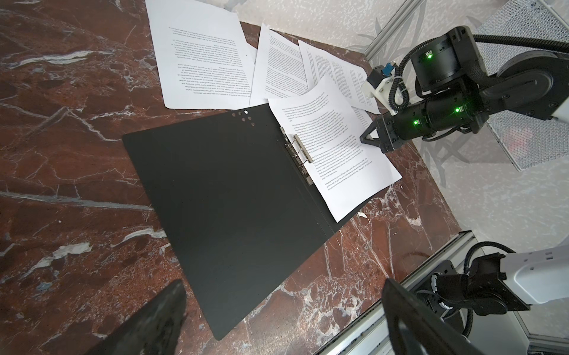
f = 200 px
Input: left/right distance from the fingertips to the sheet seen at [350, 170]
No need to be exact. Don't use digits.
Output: eighteen centimetres right
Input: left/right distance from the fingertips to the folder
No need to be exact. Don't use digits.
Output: six centimetres left
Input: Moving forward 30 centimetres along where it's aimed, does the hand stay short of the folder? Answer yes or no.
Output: no
